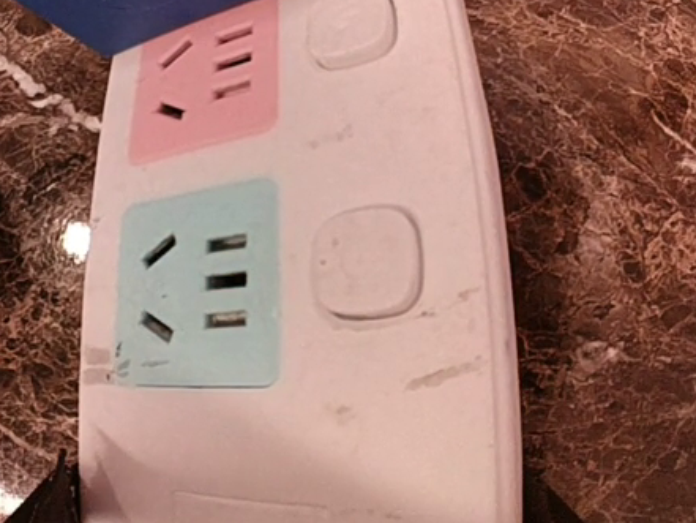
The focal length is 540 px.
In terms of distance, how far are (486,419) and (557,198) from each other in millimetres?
99

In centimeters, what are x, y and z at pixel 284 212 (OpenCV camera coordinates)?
(-1.0, -0.8, 8.4)

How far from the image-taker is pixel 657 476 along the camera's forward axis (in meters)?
0.138

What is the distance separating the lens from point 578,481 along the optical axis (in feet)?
0.451

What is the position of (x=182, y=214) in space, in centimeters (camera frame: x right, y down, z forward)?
(-2.9, -0.8, 9.0)

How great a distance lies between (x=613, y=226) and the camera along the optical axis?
0.487 feet

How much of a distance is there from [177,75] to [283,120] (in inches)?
1.09

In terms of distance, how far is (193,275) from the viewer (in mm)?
87

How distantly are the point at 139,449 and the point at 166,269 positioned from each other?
0.103 feet

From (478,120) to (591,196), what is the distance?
0.088 m

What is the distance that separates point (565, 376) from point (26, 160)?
0.175 metres

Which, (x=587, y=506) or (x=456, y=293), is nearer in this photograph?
(x=456, y=293)

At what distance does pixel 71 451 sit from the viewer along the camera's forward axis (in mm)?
136

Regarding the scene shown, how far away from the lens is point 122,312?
0.090 metres

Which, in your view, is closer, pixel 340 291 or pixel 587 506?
pixel 340 291

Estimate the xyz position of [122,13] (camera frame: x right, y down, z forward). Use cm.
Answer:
(-4.5, -4.9, 9.3)

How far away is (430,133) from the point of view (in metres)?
0.079

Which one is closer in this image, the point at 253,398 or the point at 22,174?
the point at 253,398

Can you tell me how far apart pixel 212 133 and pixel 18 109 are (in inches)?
4.20

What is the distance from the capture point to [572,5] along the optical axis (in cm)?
15.9

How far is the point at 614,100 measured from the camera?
0.154 metres
